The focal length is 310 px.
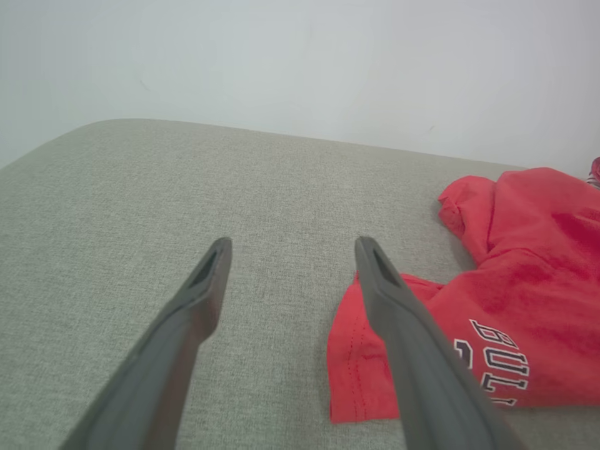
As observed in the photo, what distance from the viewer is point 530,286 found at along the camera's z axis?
19.8 cm

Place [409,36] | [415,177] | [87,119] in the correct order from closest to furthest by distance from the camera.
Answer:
1. [415,177]
2. [409,36]
3. [87,119]

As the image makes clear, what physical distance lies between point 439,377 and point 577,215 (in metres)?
0.257

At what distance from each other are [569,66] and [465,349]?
2.274 ft

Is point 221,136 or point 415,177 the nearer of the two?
point 415,177

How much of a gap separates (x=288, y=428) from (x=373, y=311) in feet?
0.359

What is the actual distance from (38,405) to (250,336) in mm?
117

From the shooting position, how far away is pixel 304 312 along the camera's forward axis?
20.0 centimetres

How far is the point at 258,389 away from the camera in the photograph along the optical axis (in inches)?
6.45

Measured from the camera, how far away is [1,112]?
0.617m

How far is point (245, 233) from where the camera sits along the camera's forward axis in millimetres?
249

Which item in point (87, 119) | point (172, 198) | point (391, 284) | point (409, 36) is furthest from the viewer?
point (87, 119)

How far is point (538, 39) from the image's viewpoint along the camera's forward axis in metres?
0.549

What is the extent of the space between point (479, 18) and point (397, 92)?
0.577 ft

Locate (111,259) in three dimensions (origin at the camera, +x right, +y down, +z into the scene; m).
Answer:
(-0.139, 0.025, 0.214)

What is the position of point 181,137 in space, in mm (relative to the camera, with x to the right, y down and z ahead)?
(-161, -120, 407)

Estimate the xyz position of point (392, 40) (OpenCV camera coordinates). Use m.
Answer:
(0.168, -0.335, 0.556)

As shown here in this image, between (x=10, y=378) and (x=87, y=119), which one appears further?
(x=87, y=119)

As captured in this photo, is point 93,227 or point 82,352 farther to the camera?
point 93,227

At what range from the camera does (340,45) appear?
56.1 cm

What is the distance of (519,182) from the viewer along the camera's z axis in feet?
0.912

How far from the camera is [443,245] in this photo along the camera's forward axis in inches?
10.54

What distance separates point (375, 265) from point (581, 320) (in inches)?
7.01
